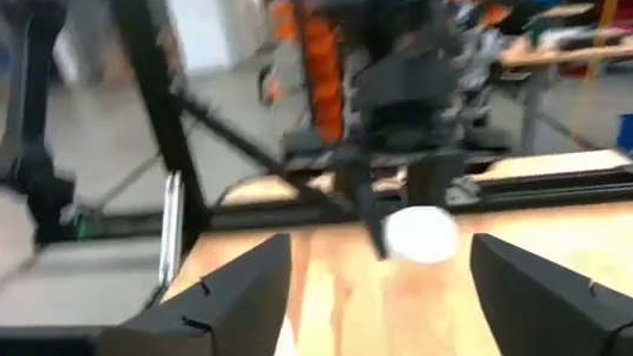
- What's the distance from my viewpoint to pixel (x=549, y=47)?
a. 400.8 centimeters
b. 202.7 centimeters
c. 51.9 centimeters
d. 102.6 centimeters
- b
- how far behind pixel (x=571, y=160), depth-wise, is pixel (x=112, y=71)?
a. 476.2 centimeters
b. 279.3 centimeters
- a
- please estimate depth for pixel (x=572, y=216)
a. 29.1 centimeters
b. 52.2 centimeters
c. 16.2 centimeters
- b
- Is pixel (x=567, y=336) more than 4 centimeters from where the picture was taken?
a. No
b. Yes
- b
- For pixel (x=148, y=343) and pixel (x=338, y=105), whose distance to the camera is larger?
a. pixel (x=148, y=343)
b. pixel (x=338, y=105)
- b
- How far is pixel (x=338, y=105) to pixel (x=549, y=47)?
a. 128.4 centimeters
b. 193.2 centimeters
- a
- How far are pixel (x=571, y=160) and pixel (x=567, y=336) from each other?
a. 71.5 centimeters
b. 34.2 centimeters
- a
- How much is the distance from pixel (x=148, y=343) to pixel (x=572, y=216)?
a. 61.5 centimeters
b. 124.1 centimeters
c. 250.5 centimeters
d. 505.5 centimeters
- a
